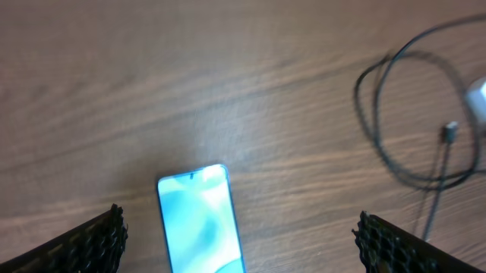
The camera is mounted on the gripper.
The phone at pixel (194, 192) lies roughly 17.9 centimetres from the fingertips.
